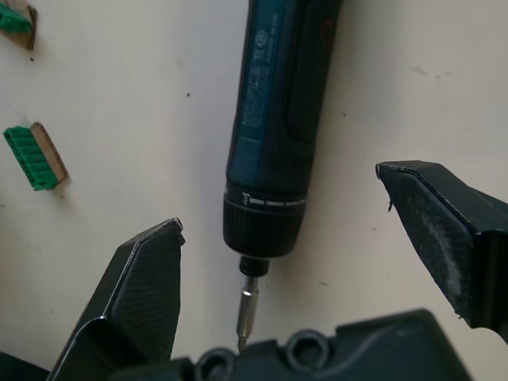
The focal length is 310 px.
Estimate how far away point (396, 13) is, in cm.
12.3
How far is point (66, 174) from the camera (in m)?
0.201
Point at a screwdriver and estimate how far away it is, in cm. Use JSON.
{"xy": [290, 33], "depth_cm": 11.4}
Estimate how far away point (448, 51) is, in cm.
12.0
